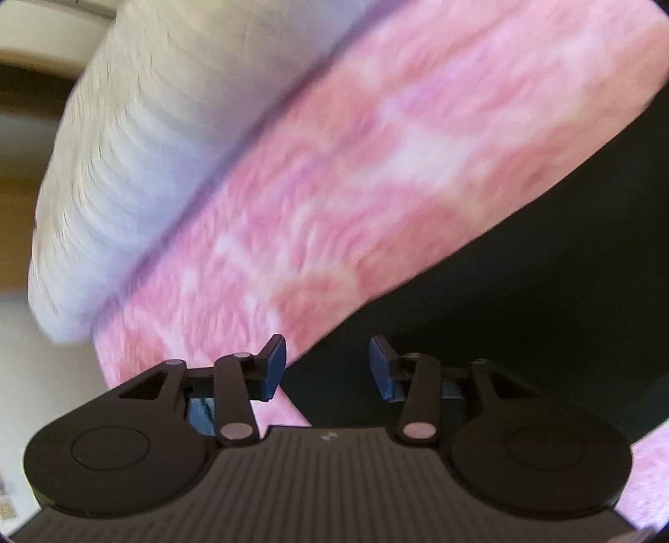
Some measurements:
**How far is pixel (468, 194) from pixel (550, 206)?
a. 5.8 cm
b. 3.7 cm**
a

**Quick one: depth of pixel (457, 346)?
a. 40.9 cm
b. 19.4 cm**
b

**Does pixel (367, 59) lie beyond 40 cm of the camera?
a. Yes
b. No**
b

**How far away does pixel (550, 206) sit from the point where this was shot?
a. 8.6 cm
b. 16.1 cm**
b

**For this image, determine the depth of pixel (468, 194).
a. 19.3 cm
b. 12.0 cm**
a

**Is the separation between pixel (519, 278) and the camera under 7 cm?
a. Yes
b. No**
b

